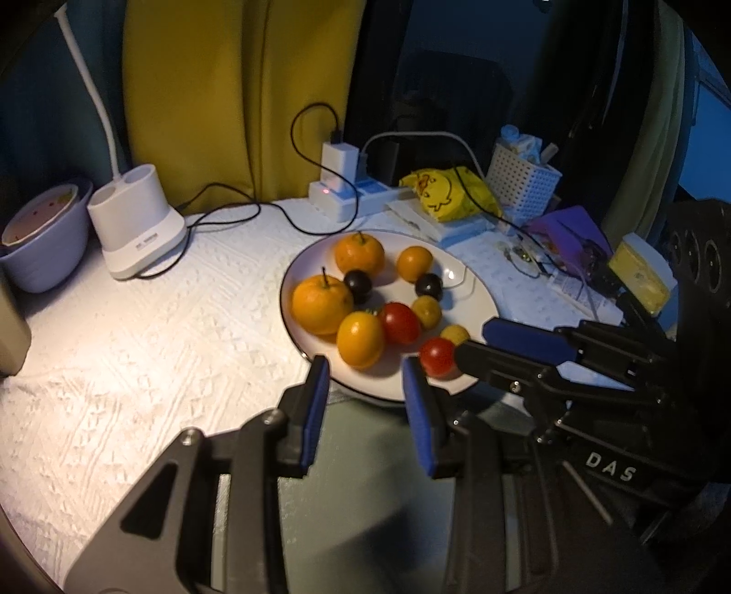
Query: Which is more close to camera, the spot at pixel (532, 235) or the spot at pixel (124, 258)?
Result: the spot at pixel (124, 258)
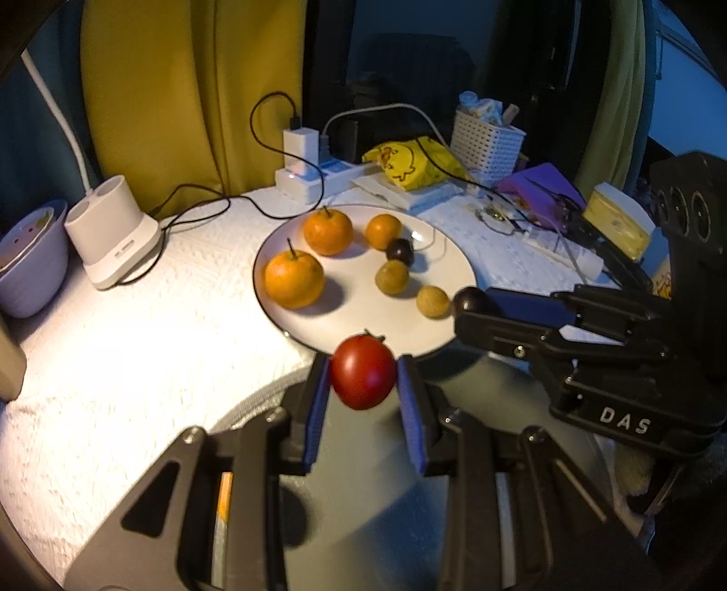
Query: Which is more close to camera, the spot at pixel (385, 528) or the spot at pixel (409, 257)?
Result: the spot at pixel (385, 528)
